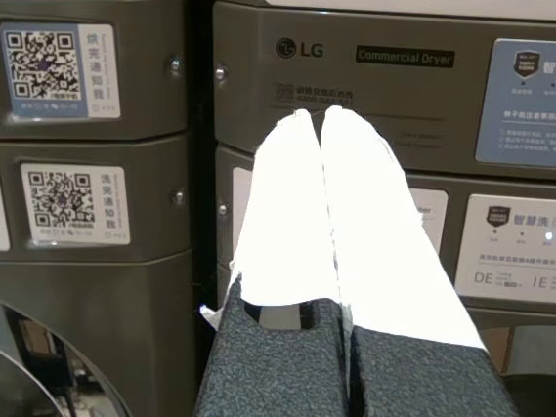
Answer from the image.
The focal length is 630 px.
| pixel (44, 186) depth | 60.6 cm |
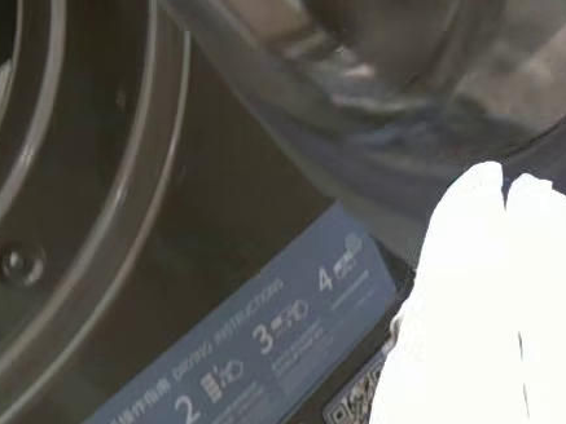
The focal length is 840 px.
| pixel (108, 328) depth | 50.5 cm |
